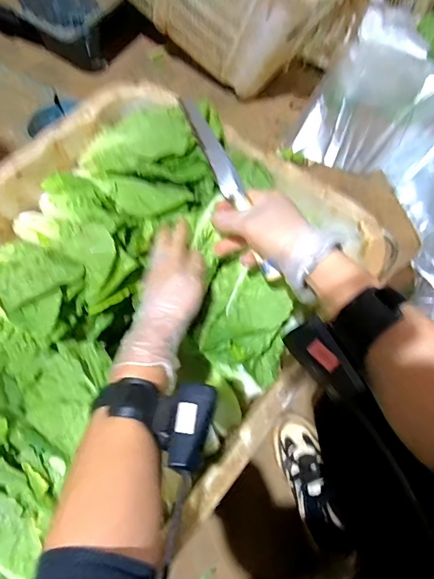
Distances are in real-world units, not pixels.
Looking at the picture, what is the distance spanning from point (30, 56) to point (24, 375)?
107.2 cm

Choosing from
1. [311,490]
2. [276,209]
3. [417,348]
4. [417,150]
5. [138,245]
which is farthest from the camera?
[417,150]

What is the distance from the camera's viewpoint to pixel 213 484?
1.240ft

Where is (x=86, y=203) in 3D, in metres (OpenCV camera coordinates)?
(-0.166, -0.109, 0.507)

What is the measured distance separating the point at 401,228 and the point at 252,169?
533mm

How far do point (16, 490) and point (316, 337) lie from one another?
0.372m

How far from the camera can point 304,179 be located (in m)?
0.528

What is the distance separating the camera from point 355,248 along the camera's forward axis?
1.688ft

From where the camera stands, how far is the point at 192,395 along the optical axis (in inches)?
13.09

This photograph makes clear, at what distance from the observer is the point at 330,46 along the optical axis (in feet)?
3.611

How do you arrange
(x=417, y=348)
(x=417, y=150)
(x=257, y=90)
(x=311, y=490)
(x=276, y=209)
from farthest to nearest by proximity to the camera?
(x=257, y=90) > (x=417, y=150) > (x=311, y=490) > (x=276, y=209) > (x=417, y=348)

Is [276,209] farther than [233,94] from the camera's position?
No

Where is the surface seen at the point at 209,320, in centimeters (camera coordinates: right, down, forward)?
(-0.8, 3.6, 47.1)

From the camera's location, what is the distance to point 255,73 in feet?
3.249

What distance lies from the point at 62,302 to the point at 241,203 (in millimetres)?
239

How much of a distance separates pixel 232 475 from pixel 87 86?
1.129 meters

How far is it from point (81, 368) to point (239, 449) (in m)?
0.205

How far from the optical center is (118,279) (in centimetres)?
48.4

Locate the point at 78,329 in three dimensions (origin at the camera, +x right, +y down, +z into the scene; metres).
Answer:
(-0.177, 0.051, 0.512)

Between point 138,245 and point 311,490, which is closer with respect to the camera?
point 138,245

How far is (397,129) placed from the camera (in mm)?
930

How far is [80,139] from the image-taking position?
58.3cm

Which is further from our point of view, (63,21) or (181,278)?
(63,21)
